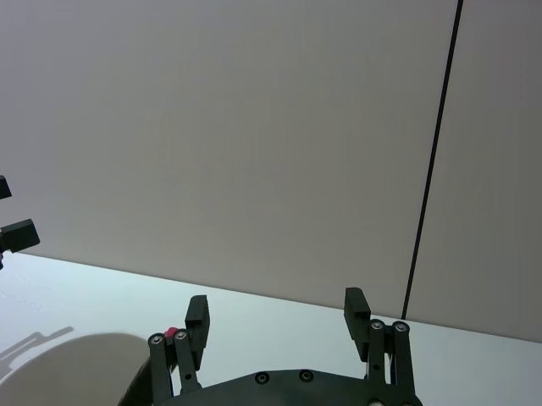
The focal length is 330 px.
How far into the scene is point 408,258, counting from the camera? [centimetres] Point 408,258 sits 42.2 cm from the camera.
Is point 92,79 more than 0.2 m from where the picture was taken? yes
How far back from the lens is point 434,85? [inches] Point 434,85 lies at roughly 12.9 in from the camera.
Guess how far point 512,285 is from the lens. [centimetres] Seen from the camera, point 512,285 lies at a depth of 40.1 cm.
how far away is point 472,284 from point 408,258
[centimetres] The distance separating point 408,258 and point 472,284 is roughly 8.4 cm.
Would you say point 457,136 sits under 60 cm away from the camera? yes
